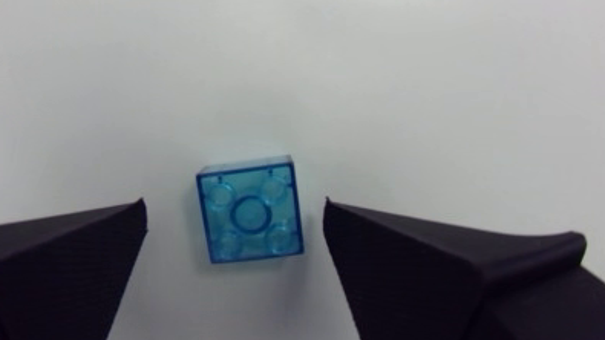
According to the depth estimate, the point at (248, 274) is 13 centimeters from the camera.
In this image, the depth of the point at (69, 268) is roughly 6 centimeters.
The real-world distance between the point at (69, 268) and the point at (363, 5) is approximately 13 centimeters.
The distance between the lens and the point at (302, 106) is 12 centimeters.
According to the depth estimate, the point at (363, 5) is 12 centimeters from the camera.
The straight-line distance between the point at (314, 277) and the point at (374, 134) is 6 centimeters.
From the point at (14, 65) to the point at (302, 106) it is 13 centimeters.
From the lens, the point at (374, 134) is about 13 centimeters away.
